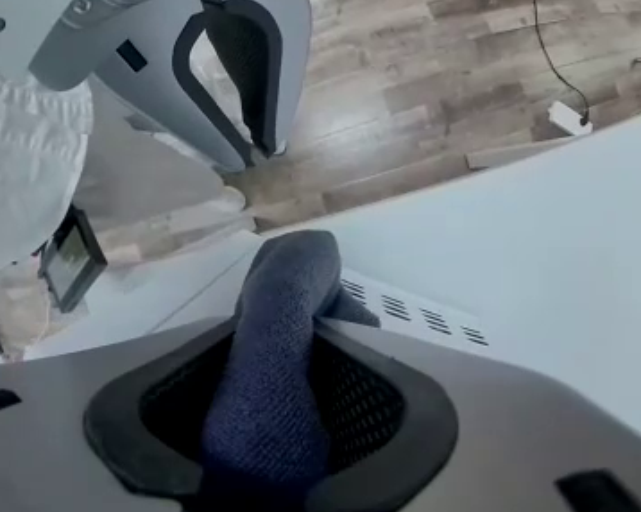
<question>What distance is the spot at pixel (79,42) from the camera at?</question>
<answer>Looks like 5 cm.</answer>
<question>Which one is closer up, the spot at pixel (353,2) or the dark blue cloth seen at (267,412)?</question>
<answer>Going with the dark blue cloth seen at (267,412).</answer>
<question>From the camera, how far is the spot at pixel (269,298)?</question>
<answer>10 cm.</answer>
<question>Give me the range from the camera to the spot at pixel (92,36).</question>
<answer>Maybe 5 cm.</answer>
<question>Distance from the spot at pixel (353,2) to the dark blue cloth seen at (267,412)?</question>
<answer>approx 125 cm</answer>
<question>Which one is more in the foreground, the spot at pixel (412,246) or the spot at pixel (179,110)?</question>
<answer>Closer: the spot at pixel (179,110)</answer>
